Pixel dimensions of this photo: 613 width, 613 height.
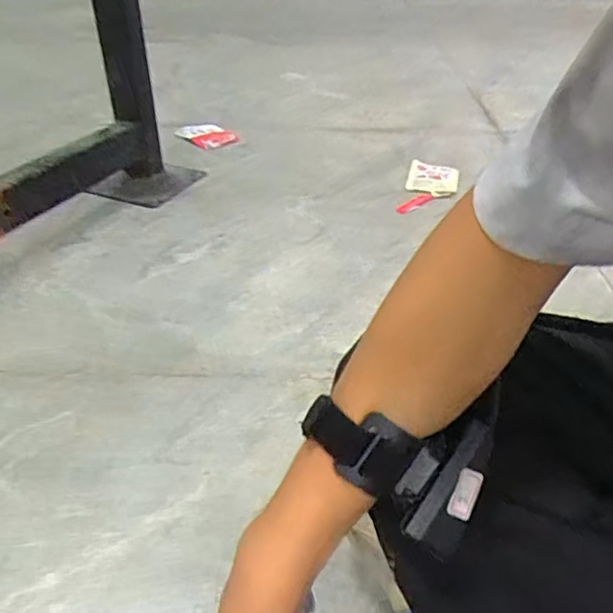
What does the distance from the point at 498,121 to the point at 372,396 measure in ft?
4.586

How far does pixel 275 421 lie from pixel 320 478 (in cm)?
31.0

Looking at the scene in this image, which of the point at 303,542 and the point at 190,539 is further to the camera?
the point at 190,539

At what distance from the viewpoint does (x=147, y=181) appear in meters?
1.021

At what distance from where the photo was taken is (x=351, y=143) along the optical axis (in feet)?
4.051

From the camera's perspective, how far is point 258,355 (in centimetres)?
66.7

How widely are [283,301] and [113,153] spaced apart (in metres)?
0.424

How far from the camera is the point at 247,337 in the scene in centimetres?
69.5

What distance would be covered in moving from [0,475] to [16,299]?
305mm

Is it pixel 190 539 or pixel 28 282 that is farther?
pixel 28 282

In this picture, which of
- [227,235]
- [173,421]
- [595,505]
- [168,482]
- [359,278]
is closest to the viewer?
[595,505]

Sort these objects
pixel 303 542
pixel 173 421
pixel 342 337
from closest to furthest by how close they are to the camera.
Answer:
pixel 303 542 < pixel 173 421 < pixel 342 337

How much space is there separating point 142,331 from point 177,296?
7.3cm

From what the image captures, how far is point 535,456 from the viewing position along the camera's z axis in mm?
317

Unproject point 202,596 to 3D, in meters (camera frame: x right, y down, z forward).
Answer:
(-0.079, 0.219, 0.440)

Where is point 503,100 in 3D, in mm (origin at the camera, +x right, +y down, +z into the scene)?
(512, -534, 1509)

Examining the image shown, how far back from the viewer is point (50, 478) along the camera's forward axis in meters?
0.527

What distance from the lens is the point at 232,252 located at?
851 millimetres

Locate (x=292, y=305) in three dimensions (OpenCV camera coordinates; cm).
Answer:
(-1.8, -0.1, 74.8)

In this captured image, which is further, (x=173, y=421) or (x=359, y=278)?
(x=359, y=278)

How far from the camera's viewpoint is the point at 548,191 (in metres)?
0.253

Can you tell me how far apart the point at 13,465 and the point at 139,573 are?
0.574 ft

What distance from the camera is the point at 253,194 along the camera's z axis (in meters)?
1.007
